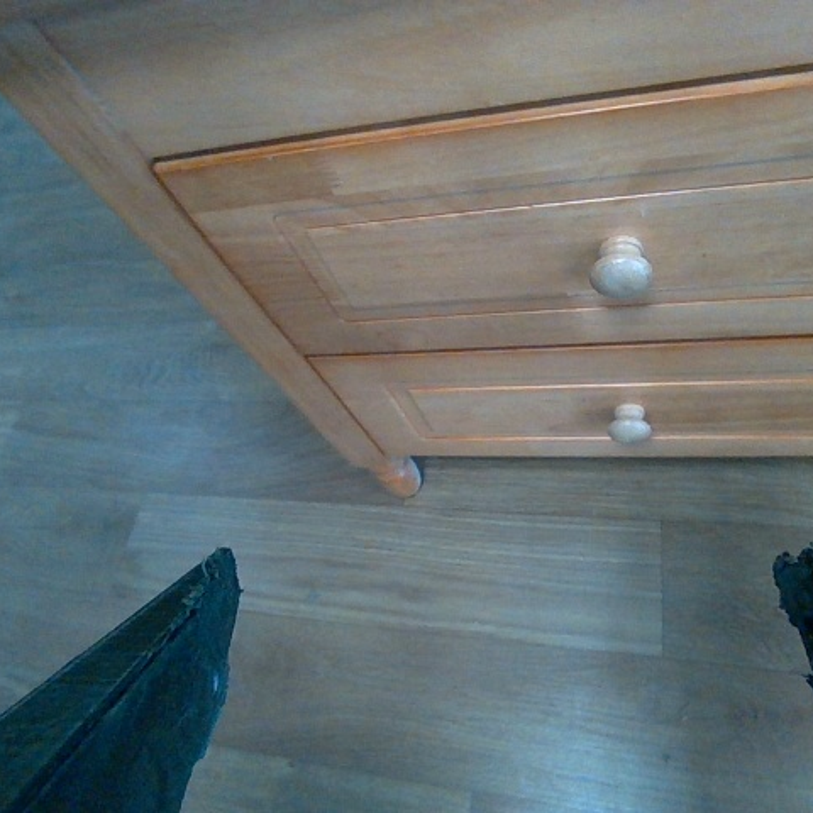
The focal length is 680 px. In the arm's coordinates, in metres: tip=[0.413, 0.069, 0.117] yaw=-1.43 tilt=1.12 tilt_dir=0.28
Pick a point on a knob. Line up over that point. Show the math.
Knob: pixel (624, 270)
Spot straight below the gripper: (635, 786)
Offset right in the image ~ 0.032 m
Offset up in the image ~ 0.157 m
Image right, in the arm's axes = (cos(yaw), sin(yaw)) = (cos(-1.43), sin(-1.43)) = (0.140, -0.990)
Image up, in the arm's axes = (-sin(yaw), cos(yaw)) = (0.990, 0.140)
Move = offset right * image right + offset up * image up = 0.032 * (0.140, -0.990) + 0.157 * (0.990, 0.140) = (0.160, -0.010) m
Goal = tip + move = (0.413, 0.069) + (0.160, -0.010) = (0.573, 0.059) m
Distance to move = sqrt(0.160**2 + (-0.010)**2) = 0.160 m
Lined up already (within 0.02 m)? 0.160 >= 0.02, so no
